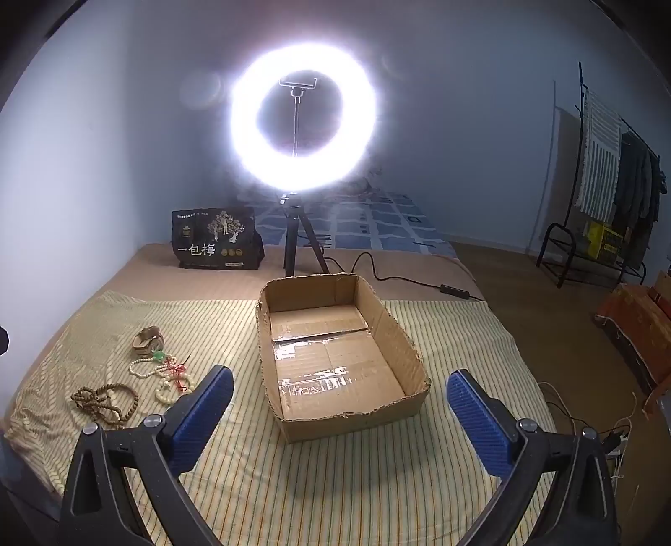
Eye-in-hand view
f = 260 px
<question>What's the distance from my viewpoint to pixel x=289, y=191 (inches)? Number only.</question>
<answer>18.3</answer>
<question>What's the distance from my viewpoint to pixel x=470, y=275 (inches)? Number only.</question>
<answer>24.9</answer>
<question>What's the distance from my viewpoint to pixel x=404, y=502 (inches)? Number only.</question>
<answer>7.6</answer>
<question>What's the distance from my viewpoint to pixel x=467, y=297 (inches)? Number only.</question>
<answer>20.5</answer>
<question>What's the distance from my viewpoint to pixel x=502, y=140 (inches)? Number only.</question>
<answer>53.3</answer>
